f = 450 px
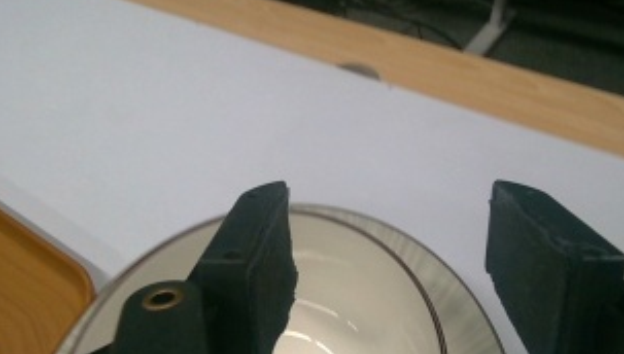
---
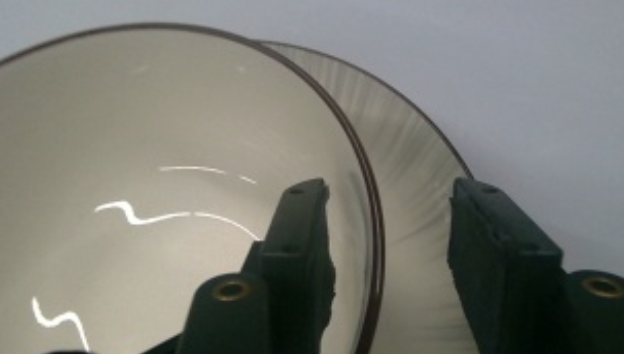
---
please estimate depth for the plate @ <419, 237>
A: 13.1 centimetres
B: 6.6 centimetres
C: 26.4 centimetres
A
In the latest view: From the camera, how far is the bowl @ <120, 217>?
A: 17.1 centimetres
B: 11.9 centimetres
A
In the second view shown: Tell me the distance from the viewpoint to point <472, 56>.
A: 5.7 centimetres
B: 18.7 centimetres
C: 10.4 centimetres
B
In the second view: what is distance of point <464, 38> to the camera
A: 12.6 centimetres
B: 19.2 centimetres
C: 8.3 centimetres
B
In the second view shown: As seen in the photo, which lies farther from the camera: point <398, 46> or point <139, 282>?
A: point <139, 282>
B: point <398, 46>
B
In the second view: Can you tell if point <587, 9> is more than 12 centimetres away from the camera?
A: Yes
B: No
A
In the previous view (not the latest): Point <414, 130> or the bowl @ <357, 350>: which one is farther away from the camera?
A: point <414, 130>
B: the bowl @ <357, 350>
A
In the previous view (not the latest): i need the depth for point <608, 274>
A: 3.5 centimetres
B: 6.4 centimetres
B
